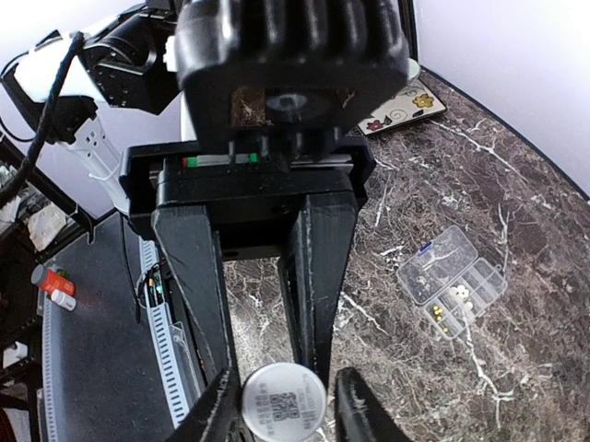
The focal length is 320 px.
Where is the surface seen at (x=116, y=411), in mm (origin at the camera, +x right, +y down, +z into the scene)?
(-314, 351, 455)

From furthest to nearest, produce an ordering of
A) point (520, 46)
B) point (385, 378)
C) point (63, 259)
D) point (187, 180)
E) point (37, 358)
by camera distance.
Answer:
point (63, 259)
point (37, 358)
point (520, 46)
point (385, 378)
point (187, 180)

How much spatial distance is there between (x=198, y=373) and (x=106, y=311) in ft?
0.92

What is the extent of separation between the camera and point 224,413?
0.07m

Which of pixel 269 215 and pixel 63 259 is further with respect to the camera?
pixel 63 259

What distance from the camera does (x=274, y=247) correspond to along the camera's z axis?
151 millimetres

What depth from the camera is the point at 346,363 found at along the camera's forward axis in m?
0.41

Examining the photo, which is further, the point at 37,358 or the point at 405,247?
the point at 37,358

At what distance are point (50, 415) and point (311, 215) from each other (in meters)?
0.78

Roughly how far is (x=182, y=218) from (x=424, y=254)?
0.45 metres

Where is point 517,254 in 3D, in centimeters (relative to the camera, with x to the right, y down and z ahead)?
(37.1, 5.2, 41.2)

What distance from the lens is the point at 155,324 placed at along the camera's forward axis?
1.762 ft

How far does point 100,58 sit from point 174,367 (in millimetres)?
480

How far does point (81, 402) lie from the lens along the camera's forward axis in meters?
0.48

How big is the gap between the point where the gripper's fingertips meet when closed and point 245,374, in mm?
400

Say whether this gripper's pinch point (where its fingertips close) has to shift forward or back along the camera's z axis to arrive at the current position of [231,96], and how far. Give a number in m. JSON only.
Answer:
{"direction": "back", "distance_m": 0.045}

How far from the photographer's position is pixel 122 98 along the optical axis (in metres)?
0.18

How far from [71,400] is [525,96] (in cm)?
113.4

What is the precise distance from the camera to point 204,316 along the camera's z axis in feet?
0.32

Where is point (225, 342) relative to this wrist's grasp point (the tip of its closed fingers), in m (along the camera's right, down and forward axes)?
(-0.020, -0.013, 0.003)

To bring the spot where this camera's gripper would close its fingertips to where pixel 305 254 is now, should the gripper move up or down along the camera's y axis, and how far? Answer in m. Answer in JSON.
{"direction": "up", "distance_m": 0.041}

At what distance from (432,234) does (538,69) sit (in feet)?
1.28

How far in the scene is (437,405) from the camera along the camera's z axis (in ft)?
1.12

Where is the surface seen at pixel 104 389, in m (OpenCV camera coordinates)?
(-0.353, 0.327, 0.485)

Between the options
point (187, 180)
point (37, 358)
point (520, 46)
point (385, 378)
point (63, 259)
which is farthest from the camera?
point (63, 259)

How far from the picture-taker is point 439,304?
0.42 m
